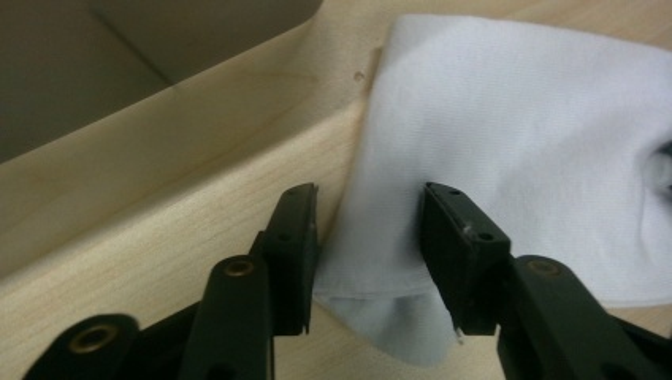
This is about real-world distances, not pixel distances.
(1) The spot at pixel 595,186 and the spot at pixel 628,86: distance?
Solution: 35 mm
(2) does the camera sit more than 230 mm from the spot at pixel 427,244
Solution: no
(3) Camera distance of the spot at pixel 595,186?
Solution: 106 mm
